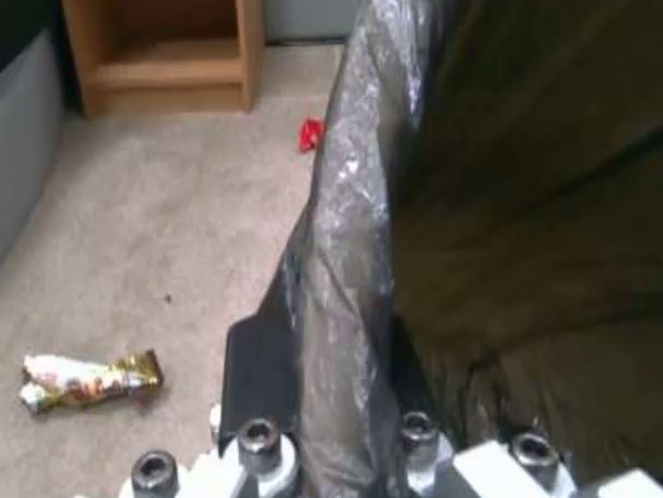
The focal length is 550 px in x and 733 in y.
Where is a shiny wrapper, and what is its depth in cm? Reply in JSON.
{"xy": [58, 379], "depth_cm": 71.9}
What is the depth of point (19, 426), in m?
0.71
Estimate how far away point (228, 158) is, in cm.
115.1
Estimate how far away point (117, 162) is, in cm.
116.7
